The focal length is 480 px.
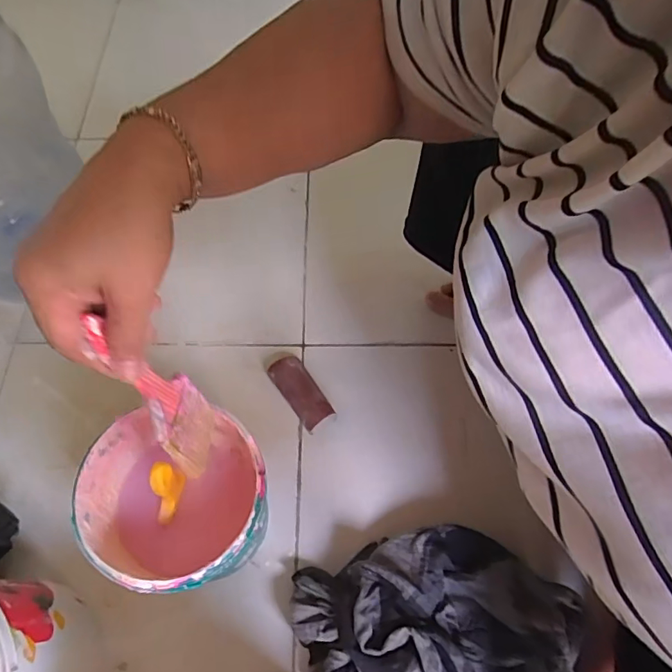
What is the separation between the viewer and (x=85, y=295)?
242 millimetres

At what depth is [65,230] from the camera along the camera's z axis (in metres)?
0.24

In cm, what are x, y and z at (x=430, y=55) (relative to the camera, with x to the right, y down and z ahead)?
(4.7, -14.5, 27.6)

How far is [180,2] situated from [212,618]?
1.30m

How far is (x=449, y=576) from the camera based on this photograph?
455mm

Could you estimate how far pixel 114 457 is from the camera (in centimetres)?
42.4

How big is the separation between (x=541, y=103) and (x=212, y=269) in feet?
1.59

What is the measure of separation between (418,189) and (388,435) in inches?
11.20

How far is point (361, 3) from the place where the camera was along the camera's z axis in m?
0.30

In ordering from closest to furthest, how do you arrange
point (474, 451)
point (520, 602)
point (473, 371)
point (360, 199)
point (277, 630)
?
point (473, 371) < point (520, 602) < point (277, 630) < point (474, 451) < point (360, 199)

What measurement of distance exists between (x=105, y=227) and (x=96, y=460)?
0.26 meters

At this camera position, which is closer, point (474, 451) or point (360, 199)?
point (474, 451)

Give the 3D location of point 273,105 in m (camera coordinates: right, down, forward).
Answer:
(-0.037, -0.125, 0.279)

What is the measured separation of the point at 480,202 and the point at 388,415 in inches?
13.94

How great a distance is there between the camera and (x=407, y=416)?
0.59 metres

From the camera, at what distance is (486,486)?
21.14 inches

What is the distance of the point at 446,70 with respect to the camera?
0.889ft

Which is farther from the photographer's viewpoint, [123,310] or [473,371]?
[473,371]

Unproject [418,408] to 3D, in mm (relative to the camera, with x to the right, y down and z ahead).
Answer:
(99, 94, 590)

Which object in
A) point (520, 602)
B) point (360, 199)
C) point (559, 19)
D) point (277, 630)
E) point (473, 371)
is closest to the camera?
point (559, 19)

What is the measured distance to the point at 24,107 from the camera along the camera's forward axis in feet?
1.87

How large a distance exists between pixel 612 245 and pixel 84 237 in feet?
0.79
